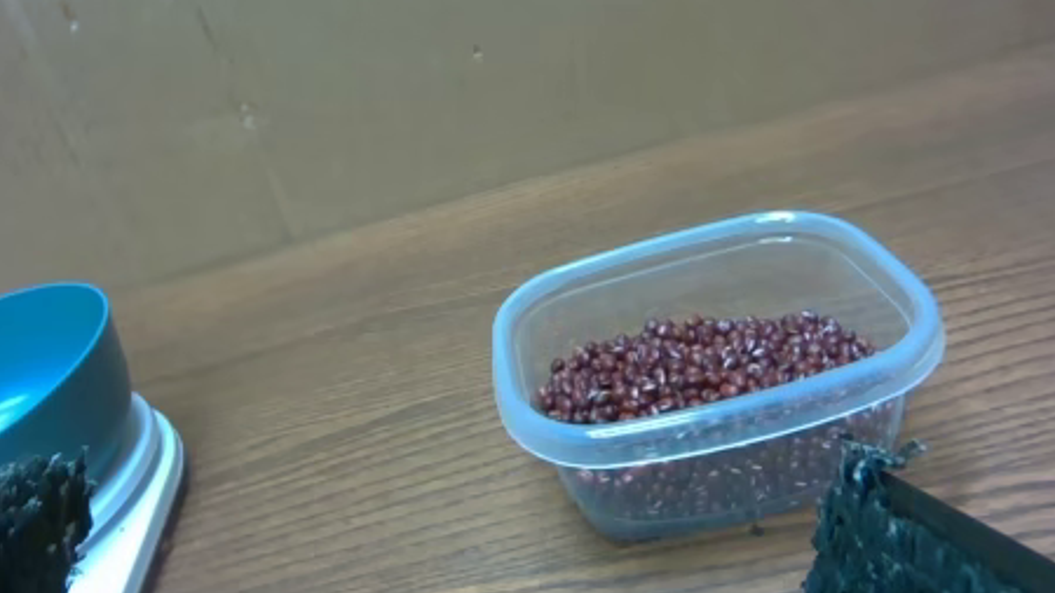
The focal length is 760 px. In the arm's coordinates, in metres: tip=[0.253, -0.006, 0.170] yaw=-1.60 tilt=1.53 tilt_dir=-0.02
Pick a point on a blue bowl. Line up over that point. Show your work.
Blue bowl: pixel (3, 387)
Spot straight below the gripper: below the image
Error right in the image: about -0.305 m
Error up in the image: about 0.268 m
Image right, in the arm's axes = (cos(yaw), sin(yaw)) = (cos(-1.60), sin(-1.60)) = (-0.029, -1.000)
Image up, in the arm's axes = (-sin(yaw), cos(yaw)) = (1.000, -0.029)
Move = error right * image right + error up * image up = -0.305 * (-0.029, -1.000) + 0.268 * (1.000, -0.029) = (0.277, 0.297) m
Goal = tip + move = (0.253, -0.006) + (0.277, 0.297) = (0.530, 0.291) m
Distance to move = sqrt(0.277^2 + 0.297^2) = 0.406 m
Lined up before the move (within 0.02 m)? 0.406 >= 0.02, so no
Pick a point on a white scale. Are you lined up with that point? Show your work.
White scale: pixel (139, 488)
Spot straight below the gripper: below the image
Error right in the image: about -0.206 m
Error up in the image: about 0.198 m
Image right, in the arm's axes = (cos(yaw), sin(yaw)) = (cos(-1.60), sin(-1.60)) = (-0.029, -1.000)
Image up, in the arm's axes = (-sin(yaw), cos(yaw)) = (1.000, -0.029)
Move = error right * image right + error up * image up = -0.206 * (-0.029, -1.000) + 0.198 * (1.000, -0.029) = (0.204, 0.200) m
Goal = tip + move = (0.253, -0.006) + (0.204, 0.200) = (0.457, 0.194) m
Distance to move = sqrt(0.204^2 + 0.200^2) = 0.286 m
Lined up (within 0.02 m)? 0.286 >= 0.02, so no
